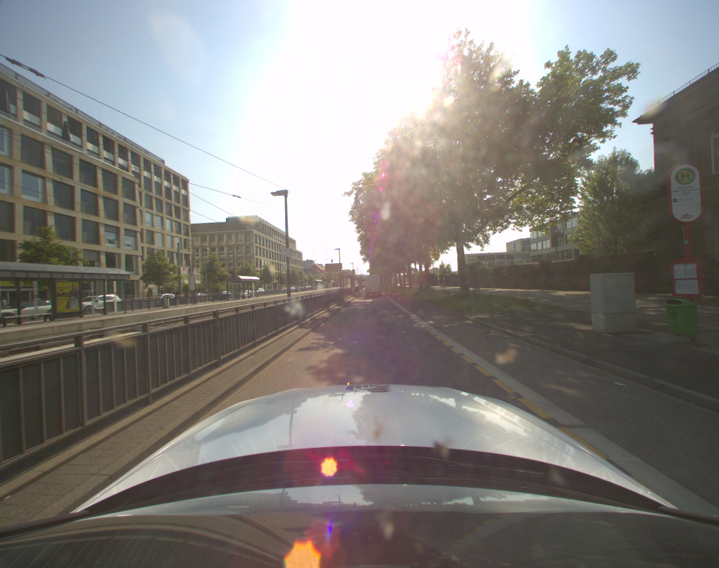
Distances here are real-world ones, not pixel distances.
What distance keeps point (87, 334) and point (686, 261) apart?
19.7 meters

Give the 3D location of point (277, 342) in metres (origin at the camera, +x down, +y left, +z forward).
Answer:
(1.47, 2.16, 6.70)

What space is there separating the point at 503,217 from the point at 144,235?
6580 centimetres

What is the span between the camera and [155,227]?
58023 millimetres

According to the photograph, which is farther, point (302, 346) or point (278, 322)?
point (278, 322)

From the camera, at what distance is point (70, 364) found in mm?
4830

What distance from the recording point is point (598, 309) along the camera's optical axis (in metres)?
6.86

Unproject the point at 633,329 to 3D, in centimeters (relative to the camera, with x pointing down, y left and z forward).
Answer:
(115, -661, 661)

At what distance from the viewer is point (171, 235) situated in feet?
206

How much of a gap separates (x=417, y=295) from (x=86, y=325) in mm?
23285

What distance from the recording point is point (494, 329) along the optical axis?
857 cm

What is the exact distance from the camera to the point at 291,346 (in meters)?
6.54

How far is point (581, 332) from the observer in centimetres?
694

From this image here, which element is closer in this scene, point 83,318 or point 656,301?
point 656,301

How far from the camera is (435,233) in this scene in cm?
2717

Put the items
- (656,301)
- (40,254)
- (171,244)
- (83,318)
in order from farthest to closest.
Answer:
(171,244)
(40,254)
(83,318)
(656,301)

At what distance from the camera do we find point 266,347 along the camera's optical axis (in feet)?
20.3

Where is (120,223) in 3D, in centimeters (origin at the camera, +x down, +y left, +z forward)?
(-831, 3482, 3840)

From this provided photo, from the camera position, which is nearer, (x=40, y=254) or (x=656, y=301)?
(x=656, y=301)

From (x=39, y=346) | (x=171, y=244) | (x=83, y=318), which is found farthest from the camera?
(x=171, y=244)

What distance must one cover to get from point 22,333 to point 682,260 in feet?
66.0

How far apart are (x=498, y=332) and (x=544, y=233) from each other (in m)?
20.5

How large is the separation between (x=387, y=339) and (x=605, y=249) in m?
34.7
